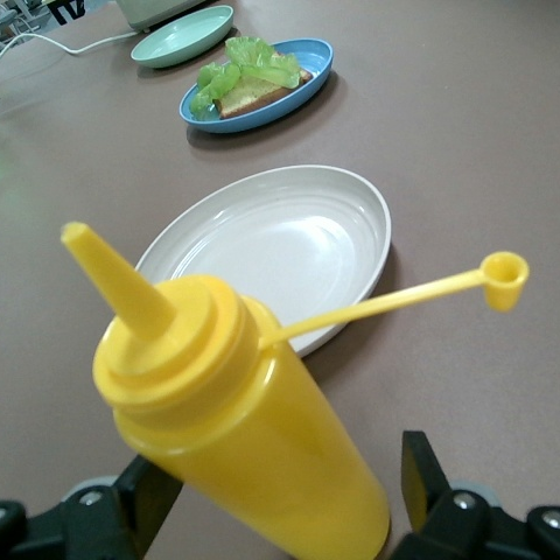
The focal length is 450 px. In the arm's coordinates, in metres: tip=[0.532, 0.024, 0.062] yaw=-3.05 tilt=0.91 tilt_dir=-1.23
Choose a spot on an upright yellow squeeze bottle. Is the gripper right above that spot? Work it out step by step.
Upright yellow squeeze bottle: pixel (242, 420)
Spot straight below the gripper: (295, 446)
Offset right in the image ≈ 0.013 m (measured in the arm's xy plane; from this camera angle, the point appears left of the landing spot)
Offset up in the image ≈ -0.022 m (measured in the arm's xy plane; from this camera angle, the point appears above the landing spot)
Image right, in the arm's axes = (cos(yaw), sin(yaw)) = (cos(-3.05), sin(-3.05)) = (-0.996, -0.091)
Image up, in the arm's axes = (-sin(yaw), cos(yaw)) = (0.091, -0.996)
Move = offset right × image right + offset up × image up = 0.013 × (-0.996, -0.091) + (-0.022) × (0.091, -0.996) = (-0.015, 0.021) m
Target = tip + move = (0.532, 0.024) + (-0.015, 0.021) = (0.517, 0.045) m
Length of the move = √((-0.015)² + 0.021²) = 0.026 m
Lined up (within 0.02 m)? 0.026 ≥ 0.02, so no
